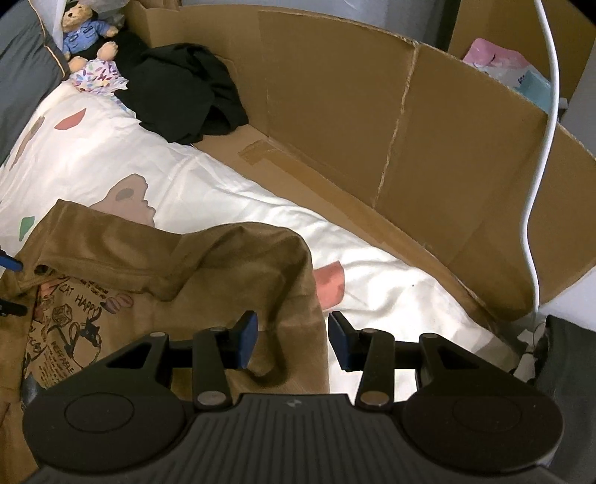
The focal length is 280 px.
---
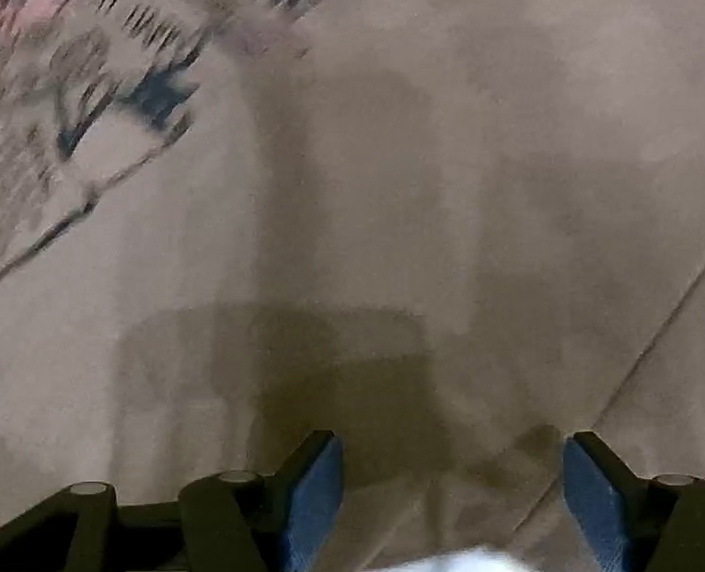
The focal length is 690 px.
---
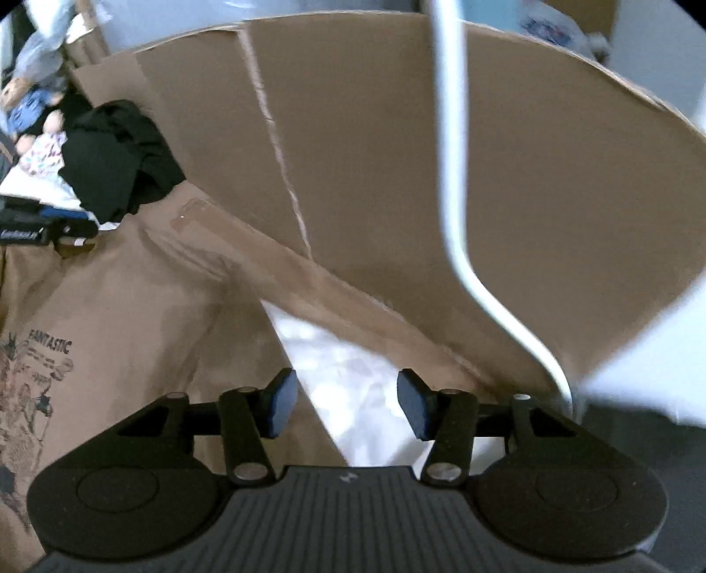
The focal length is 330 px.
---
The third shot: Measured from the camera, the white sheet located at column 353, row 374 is 20.3 cm away.
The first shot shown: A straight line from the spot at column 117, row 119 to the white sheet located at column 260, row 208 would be 38.6 cm long.
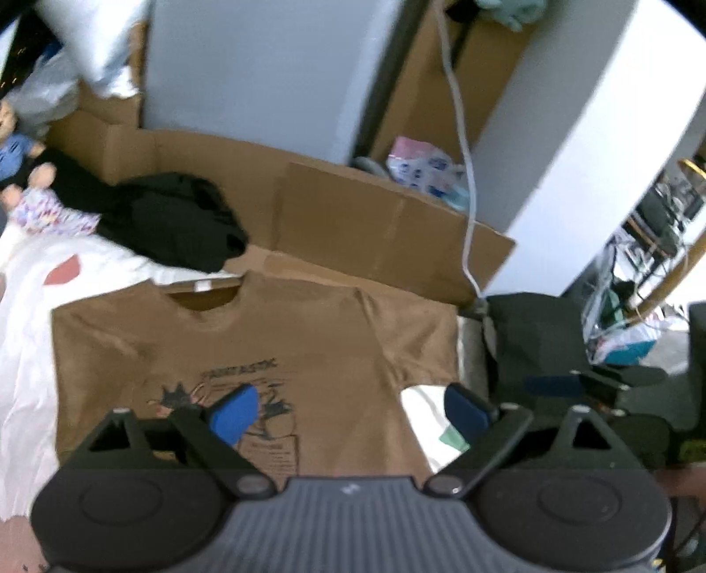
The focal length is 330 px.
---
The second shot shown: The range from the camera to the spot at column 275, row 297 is 21.0 cm.
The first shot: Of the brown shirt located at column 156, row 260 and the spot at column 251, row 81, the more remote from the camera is the spot at column 251, row 81.
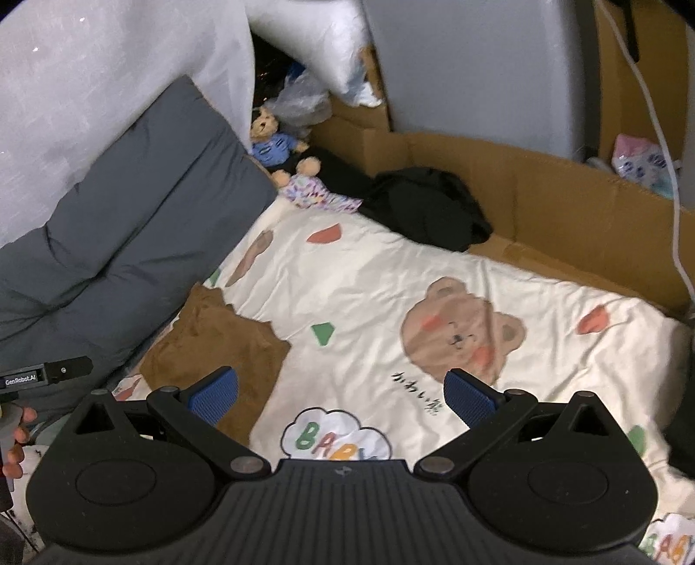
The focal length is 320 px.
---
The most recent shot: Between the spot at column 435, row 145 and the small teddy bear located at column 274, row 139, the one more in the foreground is the spot at column 435, row 145.
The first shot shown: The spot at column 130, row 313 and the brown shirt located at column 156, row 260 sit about 6.5 cm from each other.
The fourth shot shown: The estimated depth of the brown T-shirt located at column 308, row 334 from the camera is 52.9 cm.
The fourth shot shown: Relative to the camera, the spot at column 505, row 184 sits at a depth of 57.8 cm.
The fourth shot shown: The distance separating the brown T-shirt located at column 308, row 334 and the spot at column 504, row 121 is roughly 64.5 cm.
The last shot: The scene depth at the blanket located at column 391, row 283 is 63.8 cm.
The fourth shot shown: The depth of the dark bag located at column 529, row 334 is 53.3 cm.
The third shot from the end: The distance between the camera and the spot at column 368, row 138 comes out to 13.7 cm.
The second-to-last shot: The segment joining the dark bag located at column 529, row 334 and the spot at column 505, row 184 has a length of 30.6 cm.
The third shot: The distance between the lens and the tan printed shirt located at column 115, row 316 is 25.9 cm.
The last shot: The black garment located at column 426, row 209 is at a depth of 67.3 cm.
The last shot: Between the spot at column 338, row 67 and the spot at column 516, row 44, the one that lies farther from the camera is the spot at column 338, row 67.
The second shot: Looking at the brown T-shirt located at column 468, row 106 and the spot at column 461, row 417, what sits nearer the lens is the spot at column 461, row 417.
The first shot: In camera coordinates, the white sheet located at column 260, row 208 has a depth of 31.2 cm.
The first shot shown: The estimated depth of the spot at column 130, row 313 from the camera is 24.4 cm.
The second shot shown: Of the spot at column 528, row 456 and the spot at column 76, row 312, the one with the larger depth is the spot at column 76, row 312.
